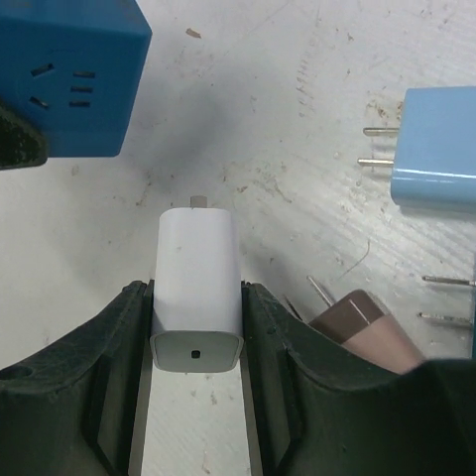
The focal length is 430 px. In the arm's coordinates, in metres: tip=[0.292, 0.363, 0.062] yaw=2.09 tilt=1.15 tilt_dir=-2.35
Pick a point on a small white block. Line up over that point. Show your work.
Small white block: pixel (196, 268)
Going straight down, the gripper lands at: (260, 298)
Error right in the picture ≈ 0.013 m, ignoring height (the point only appears left of the landing spot because of the viewpoint)
Error up in the picture ≈ 0.004 m
Picture right, in the arm's axes = (cos(yaw), sin(yaw)) = (cos(2.09), sin(2.09)) = (-0.496, 0.868)
Picture up, in the arm's axes = (-sin(yaw), cos(yaw)) = (-0.868, -0.496)
Move = error right · picture right + error up · picture up = 0.013 · (-0.496, 0.868) + 0.004 · (-0.868, -0.496) = (-0.010, 0.009) m
Target = tip + move = (0.292, 0.363) + (-0.010, 0.009) = (0.282, 0.372) m
Distance to move = √((-0.010)² + 0.009²) = 0.013 m
Lined up before moving (within 0.02 m)? 0.013 < 0.02, so yes
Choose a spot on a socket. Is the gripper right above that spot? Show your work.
Socket: pixel (64, 69)
Going straight down, the gripper lands at: (260, 298)
Error right in the picture ≈ -0.029 m
Error up in the picture ≈ 0.072 m
Picture right, in the arm's axes = (cos(yaw), sin(yaw)) = (cos(2.09), sin(2.09)) = (-0.496, 0.868)
Picture up, in the arm's axes = (-sin(yaw), cos(yaw)) = (-0.868, -0.496)
Move = error right · picture right + error up · picture up = -0.029 · (-0.496, 0.868) + 0.072 · (-0.868, -0.496) = (-0.048, -0.061) m
Target = tip + move = (0.292, 0.363) + (-0.048, -0.061) = (0.244, 0.302) m
Distance to move = √((-0.048)² + (-0.061)²) = 0.078 m
Lined up (within 0.02 m)? 0.078 ≥ 0.02, so no
